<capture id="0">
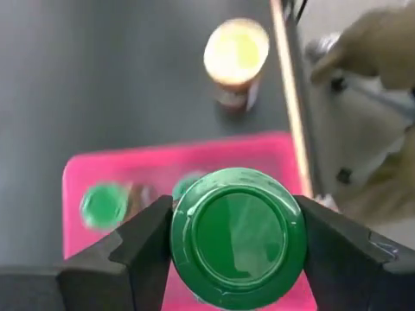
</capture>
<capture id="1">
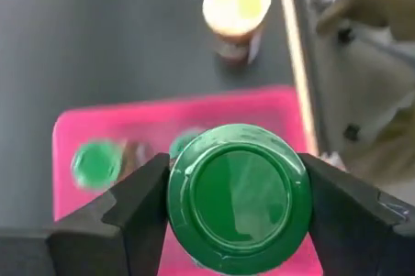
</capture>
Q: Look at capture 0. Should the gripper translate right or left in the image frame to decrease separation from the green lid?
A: Left.
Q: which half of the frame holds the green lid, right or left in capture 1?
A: Left.
